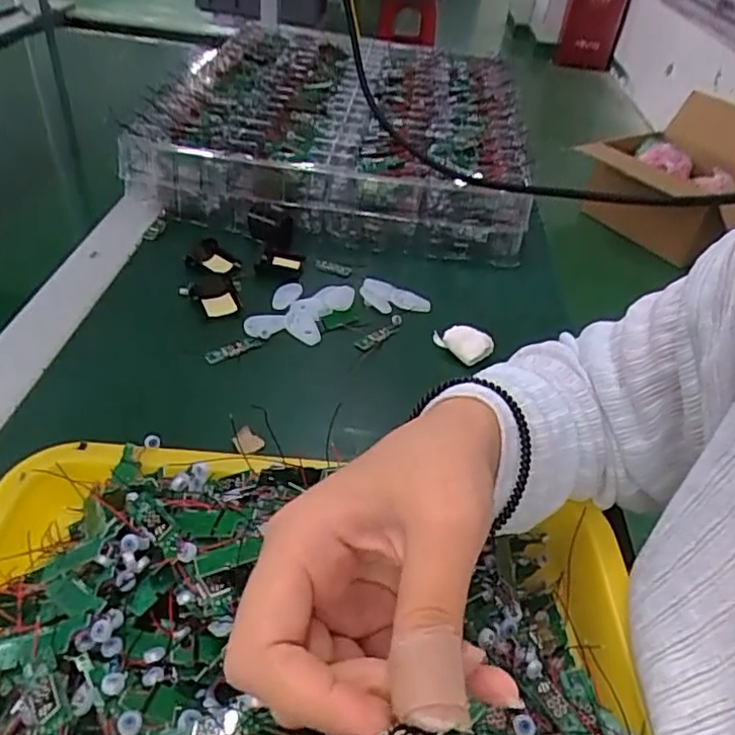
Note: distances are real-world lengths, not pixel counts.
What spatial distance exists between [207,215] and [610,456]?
1.515 feet

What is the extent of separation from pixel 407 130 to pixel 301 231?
191mm

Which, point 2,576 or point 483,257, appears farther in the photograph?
point 483,257

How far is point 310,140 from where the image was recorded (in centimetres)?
66.8

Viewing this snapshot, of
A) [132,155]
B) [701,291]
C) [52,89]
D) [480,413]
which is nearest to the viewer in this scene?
[480,413]

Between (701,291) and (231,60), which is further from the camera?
(231,60)

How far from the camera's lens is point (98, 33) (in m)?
1.24

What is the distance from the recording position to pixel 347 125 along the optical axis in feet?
2.36

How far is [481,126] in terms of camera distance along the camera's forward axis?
2.462 ft

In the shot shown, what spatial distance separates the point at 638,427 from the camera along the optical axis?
1.022ft

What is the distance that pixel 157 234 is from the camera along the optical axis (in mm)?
591

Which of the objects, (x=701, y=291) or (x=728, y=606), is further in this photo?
(x=701, y=291)

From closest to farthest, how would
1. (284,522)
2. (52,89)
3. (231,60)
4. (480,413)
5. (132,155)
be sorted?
(284,522) < (480,413) < (132,155) < (231,60) < (52,89)

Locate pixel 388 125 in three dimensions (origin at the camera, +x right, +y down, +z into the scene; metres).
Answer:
(0.024, -0.283, 0.723)

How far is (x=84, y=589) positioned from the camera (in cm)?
26.8

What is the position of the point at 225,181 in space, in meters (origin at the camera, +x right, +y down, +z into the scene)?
(-0.139, -0.181, 0.604)

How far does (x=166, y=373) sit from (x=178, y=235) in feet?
0.64

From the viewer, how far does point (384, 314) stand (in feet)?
1.76

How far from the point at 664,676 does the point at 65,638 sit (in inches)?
9.56

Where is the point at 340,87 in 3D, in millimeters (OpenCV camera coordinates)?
(-37, -384, 849)

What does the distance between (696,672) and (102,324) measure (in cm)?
42.0

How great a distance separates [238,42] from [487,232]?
54.7 cm

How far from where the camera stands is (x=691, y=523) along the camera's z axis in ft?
0.87
